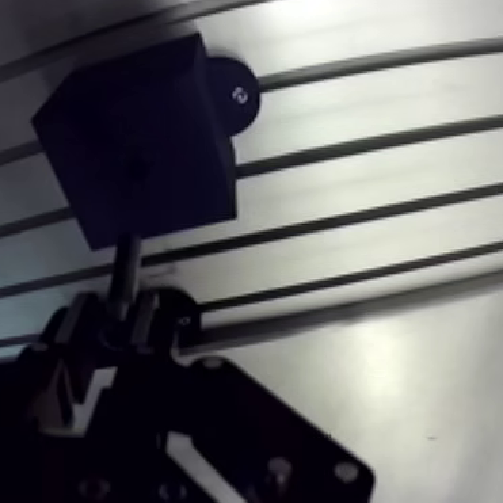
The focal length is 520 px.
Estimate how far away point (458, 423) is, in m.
0.45
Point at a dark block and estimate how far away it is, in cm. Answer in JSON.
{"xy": [134, 141], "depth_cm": 21.7}
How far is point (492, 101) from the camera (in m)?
0.27
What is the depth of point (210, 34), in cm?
25.2
